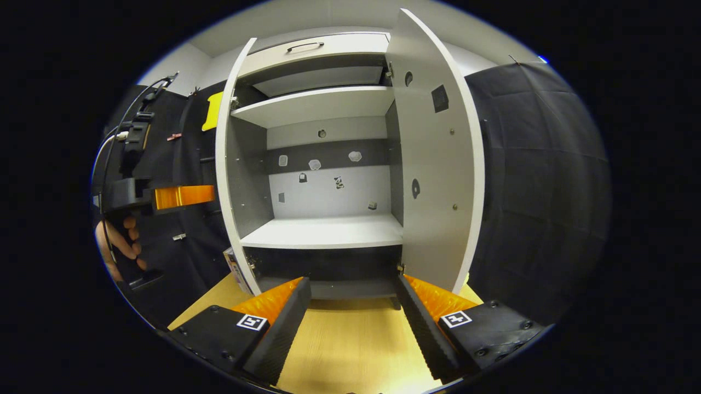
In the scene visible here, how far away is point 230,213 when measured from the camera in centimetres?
36.7

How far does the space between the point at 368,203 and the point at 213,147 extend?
0.910m

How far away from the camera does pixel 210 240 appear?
773mm

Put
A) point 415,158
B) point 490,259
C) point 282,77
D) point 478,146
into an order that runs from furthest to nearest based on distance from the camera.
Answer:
point 490,259 → point 282,77 → point 415,158 → point 478,146

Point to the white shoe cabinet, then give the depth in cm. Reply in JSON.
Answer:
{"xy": [323, 232], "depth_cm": 44.9}

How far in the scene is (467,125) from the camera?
0.117 m

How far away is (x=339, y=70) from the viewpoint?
41.6 centimetres

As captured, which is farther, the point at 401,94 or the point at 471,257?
the point at 401,94

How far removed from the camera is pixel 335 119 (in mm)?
547

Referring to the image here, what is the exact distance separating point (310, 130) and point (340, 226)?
15.18 inches

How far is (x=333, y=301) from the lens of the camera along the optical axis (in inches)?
19.82

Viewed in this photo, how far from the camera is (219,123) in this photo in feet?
1.043

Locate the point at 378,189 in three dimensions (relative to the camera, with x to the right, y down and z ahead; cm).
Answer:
(9.3, -4.6, 59.8)

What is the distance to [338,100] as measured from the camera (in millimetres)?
409

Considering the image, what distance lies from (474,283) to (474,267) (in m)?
0.128

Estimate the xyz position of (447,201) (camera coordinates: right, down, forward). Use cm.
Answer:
(10.9, 0.0, 17.9)

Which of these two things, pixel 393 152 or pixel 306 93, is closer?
pixel 306 93

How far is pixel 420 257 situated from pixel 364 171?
0.397 meters
